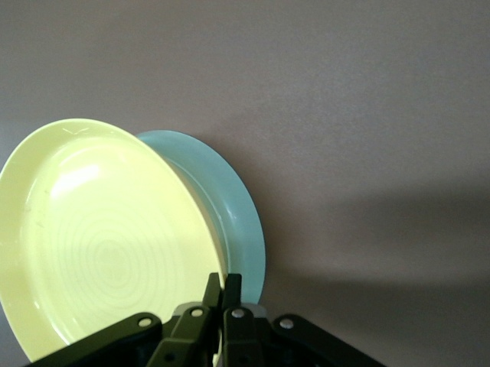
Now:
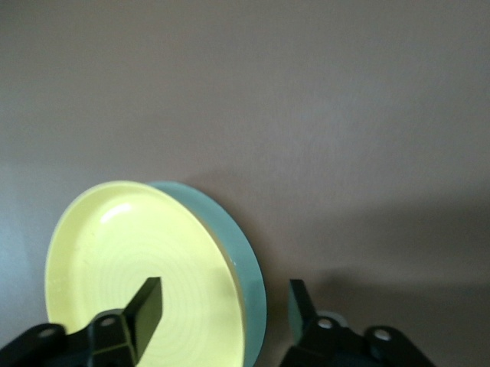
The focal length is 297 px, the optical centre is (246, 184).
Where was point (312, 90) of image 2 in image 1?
[316, 19]
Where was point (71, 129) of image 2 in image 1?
[59, 79]
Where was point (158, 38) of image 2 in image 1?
out of view
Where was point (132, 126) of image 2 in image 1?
[122, 72]
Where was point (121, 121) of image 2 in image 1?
[111, 67]
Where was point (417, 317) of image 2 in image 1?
[423, 261]
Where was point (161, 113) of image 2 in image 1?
[153, 55]
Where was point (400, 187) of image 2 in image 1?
[410, 122]
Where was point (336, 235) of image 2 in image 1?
[339, 177]
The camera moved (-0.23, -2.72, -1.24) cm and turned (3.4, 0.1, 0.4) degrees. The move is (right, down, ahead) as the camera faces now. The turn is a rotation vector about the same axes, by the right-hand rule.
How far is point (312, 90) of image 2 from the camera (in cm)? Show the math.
Match in image 1: (316, 19)
Lens distortion: small
With the camera's turn undone = (316, 19) rotated by (-3.4, -0.1, -0.4) degrees = (312, 41)
Parallax in y = 41 - 90 = -49 px
Pixels from centre = 41 - 184 = -143 px
Depth = (focal length * move down - pixels from centre * move ahead) / parallax = (297 * (-2.72) - (-143) * (-1.24)) / (-49) = (-807.84 - 177.32) / (-49) = -985.16 / (-49) = 20.1 cm
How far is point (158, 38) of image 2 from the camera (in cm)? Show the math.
Match in image 1: out of view, so can't triangulate
Depth: about 25.1 cm
